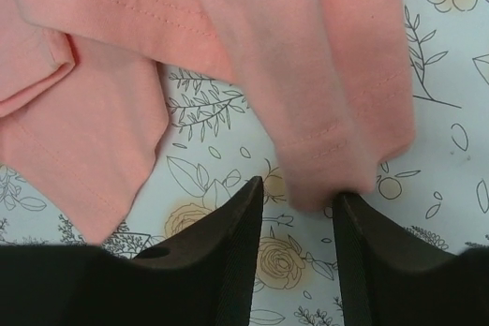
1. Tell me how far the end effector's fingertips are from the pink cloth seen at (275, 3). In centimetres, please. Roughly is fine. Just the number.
7
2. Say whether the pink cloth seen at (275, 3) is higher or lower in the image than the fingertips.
higher
